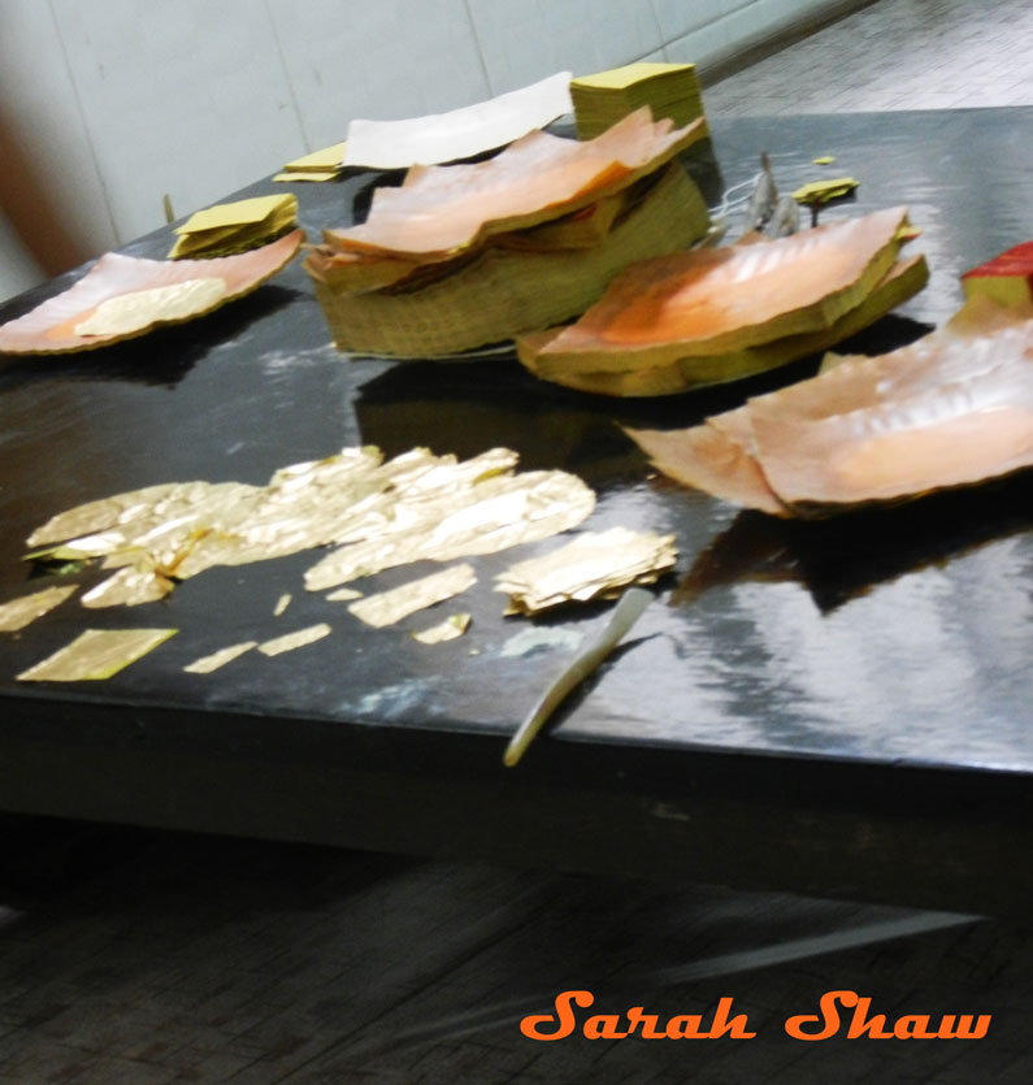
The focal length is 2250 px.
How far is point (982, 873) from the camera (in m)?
0.608
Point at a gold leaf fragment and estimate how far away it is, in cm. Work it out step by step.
Location: (586, 569)
Edge pixels: (497, 590), (673, 545)
Apparent size = √((673 − 497)² + (590 − 545)²) = 182 px
True size ≈ 5.8 cm
Distance = focal length × true size ÷ apparent size = 2250 × 5.8 ÷ 182 = 71.7 cm
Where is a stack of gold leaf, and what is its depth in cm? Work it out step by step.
Location: (316, 517)
Edge pixels: (27, 556), (593, 494)
Apparent size = √((593 − 27)² + (556 − 494)²) = 569 px
True size ≈ 20.6 cm
Distance = focal length × true size ÷ apparent size = 2250 × 20.6 ÷ 569 = 81.5 cm
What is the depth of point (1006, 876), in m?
0.606
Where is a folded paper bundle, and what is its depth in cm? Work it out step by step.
Location: (732, 309)
Edge pixels: (529, 368), (923, 259)
Apparent size = √((923 − 529)² + (368 − 259)²) = 409 px
True size ≈ 15.3 cm
Distance = focal length × true size ÷ apparent size = 2250 × 15.3 ÷ 409 = 84.2 cm
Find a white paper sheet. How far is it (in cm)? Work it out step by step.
Location: (456, 129)
Edge pixels: (344, 157), (568, 100)
Apparent size = √((568 − 344)² + (157 − 100)²) = 231 px
True size ≈ 12.9 cm
Distance = focal length × true size ÷ apparent size = 2250 × 12.9 ÷ 231 = 125.6 cm
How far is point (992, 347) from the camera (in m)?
0.756
